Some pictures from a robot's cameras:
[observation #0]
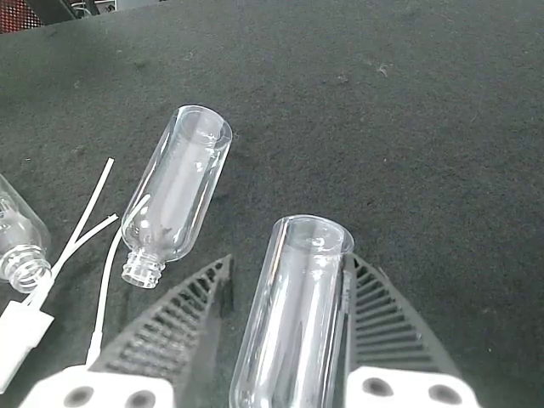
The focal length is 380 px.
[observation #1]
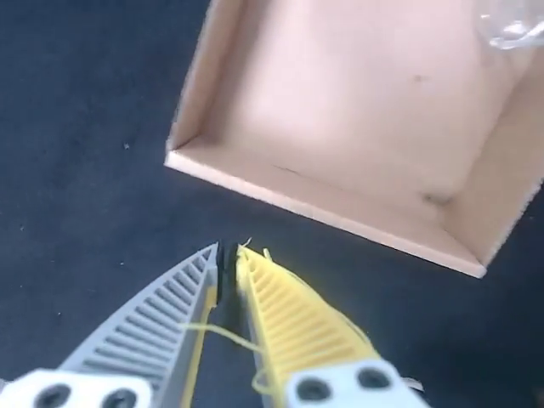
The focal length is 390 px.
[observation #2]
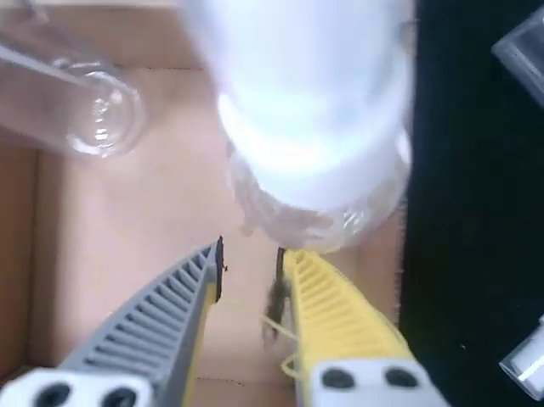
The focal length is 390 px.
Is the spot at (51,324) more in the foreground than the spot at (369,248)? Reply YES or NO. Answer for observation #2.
NO
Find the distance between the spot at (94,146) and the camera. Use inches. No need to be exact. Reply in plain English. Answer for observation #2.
From the look of it, the spot at (94,146) is 7 inches from the camera.
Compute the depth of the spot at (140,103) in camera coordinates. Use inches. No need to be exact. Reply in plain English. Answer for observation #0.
The distance between the camera and the spot at (140,103) comes out to 12 inches.
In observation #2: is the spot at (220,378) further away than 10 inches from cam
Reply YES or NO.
NO
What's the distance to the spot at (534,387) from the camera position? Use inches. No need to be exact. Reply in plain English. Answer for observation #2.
The depth of the spot at (534,387) is 6 inches.
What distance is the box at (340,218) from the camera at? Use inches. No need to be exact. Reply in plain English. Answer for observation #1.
The box at (340,218) has a depth from the camera of 7 inches.
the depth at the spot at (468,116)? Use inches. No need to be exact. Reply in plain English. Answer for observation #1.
The camera sees the spot at (468,116) at a depth of 8 inches.
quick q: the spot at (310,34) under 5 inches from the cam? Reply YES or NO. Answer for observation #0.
NO
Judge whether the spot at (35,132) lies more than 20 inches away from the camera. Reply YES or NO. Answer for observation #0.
NO
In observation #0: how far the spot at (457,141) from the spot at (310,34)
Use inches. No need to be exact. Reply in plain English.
The distance from the spot at (457,141) to the spot at (310,34) is 6 inches.
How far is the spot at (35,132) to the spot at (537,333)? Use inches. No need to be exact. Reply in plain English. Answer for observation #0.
The estimated distance from the spot at (537,333) to the spot at (35,132) is 13 inches.
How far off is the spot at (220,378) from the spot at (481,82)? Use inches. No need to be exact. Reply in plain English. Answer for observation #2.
The actual distance between the spot at (481,82) and the spot at (220,378) is close to 7 inches.
